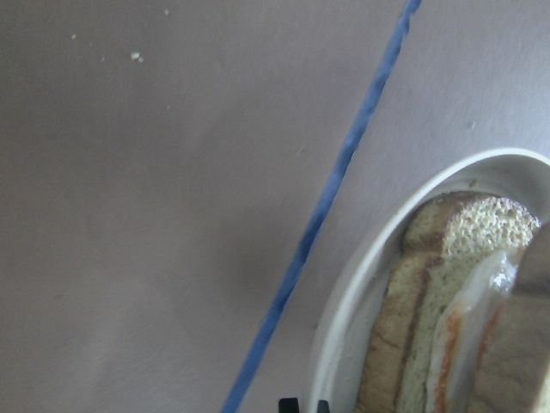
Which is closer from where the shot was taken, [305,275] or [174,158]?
[174,158]

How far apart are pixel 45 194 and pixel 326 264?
15.4cm

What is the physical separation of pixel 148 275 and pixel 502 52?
0.27 meters

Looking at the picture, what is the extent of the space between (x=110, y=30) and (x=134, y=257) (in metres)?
0.10

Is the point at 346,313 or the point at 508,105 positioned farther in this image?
the point at 508,105

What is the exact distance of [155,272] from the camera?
0.655 feet

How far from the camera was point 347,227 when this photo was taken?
246mm

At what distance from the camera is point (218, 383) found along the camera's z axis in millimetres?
227

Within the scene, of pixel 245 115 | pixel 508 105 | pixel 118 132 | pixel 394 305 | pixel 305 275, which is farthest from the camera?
pixel 508 105

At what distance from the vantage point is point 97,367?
19.6 centimetres

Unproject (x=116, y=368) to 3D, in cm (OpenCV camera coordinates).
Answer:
(-8.0, 8.0, 20.0)

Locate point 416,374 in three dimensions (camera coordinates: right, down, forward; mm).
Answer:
(52, 61, 148)

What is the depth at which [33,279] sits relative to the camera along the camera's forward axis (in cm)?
17.6

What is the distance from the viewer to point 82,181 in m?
0.18

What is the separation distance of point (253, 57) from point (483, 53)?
0.17 metres

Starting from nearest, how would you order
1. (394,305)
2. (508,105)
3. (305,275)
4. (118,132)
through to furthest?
(394,305)
(118,132)
(305,275)
(508,105)

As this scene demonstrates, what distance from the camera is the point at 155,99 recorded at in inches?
7.29

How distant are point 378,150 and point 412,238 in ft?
0.30

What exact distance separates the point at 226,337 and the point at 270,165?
99mm

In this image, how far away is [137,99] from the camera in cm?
18.2

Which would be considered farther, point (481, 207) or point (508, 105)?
point (508, 105)

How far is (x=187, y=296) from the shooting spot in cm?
20.9

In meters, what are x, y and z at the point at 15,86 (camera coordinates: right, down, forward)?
(-0.105, -0.050, 0.161)
